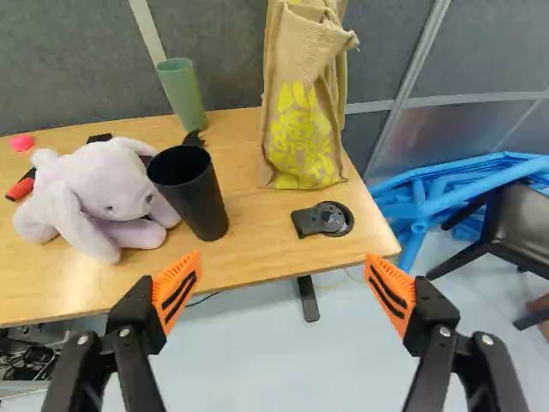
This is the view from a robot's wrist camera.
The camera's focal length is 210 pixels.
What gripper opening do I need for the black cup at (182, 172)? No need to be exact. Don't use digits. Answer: three inches
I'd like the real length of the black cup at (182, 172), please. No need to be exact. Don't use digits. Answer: six inches
